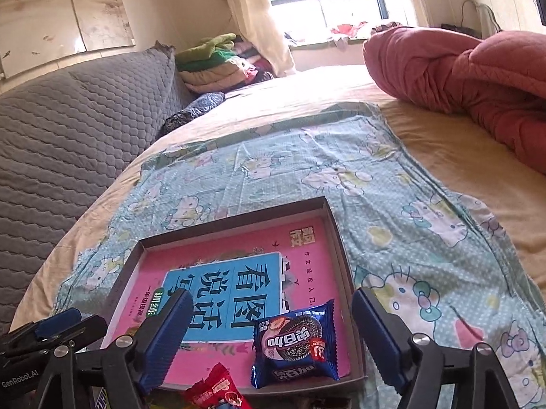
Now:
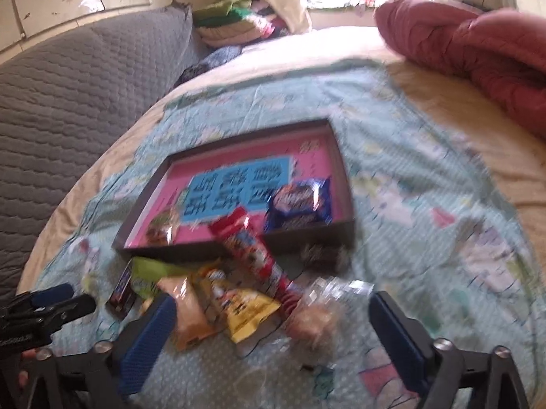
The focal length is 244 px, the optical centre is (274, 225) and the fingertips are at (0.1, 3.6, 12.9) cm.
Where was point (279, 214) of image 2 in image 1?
[270, 363]
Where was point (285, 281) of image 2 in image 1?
out of view
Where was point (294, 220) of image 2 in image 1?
[290, 370]
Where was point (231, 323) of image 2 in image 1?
out of view
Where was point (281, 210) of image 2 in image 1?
[272, 358]
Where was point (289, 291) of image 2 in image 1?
out of view
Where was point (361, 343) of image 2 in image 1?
out of view
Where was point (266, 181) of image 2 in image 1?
[251, 291]
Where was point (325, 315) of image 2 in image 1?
out of view
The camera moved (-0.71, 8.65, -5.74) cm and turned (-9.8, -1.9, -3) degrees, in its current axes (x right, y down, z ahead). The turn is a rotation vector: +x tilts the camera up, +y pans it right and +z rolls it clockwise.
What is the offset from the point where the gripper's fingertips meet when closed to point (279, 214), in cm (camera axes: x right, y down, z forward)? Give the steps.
In image 1: (270, 363)
Lens distortion: too large to triangulate
Estimated depth ≈ 24.1 cm
Right of the camera = (x - centre x) * depth / focal length = (279 - 274) * 24.1 / 244 = 0.5 cm
Down from the camera = (y - centre y) * depth / focal length = (214 - 225) * 24.1 / 244 = -1.1 cm
From the fingertips = (right, down, depth) - fingertips = (0.5, -1.1, 24.1) - (0.1, 3.6, 12.9) = (0.4, -4.7, 11.2) cm
Would the fingertips close on that exact spot? no
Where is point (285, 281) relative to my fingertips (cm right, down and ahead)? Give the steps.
In image 1: out of view, so can't triangulate
Estimated depth ≈ 19.1 cm
Right of the camera = (x - centre x) * depth / focal length = (285 - 274) * 19.1 / 244 = 0.9 cm
Down from the camera = (y - centre y) * depth / focal length = (281 - 225) * 19.1 / 244 = 4.4 cm
From the fingertips = (right, down, depth) - fingertips = (0.9, 4.4, 19.1) - (0.1, 3.6, 12.9) = (0.8, 0.8, 6.2) cm
Would the fingertips close on that exact spot? no
